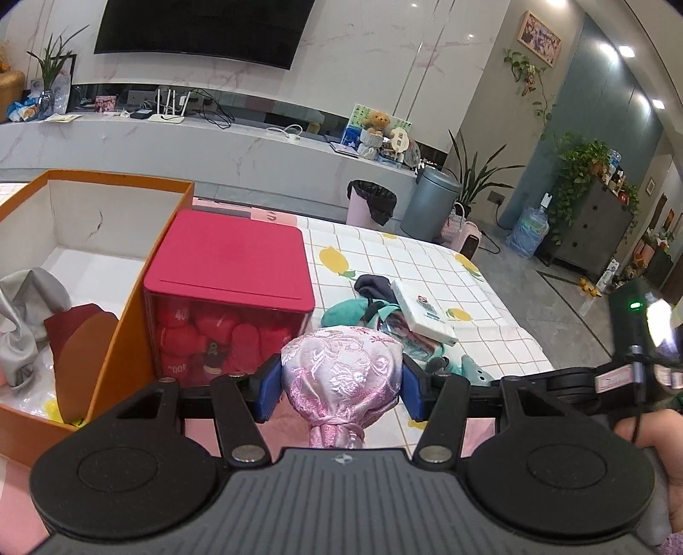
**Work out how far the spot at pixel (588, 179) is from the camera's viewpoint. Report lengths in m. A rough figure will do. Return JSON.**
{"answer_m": 1.9}

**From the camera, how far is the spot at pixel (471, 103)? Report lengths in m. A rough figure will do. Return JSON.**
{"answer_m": 1.7}

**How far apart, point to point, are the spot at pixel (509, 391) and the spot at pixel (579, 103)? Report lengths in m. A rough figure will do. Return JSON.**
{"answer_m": 2.9}

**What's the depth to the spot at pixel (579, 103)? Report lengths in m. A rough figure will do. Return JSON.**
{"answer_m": 1.7}

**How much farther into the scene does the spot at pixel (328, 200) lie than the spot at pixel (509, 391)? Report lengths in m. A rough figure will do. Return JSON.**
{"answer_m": 1.6}

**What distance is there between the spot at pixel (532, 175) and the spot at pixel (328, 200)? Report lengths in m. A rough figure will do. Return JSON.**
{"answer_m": 1.7}

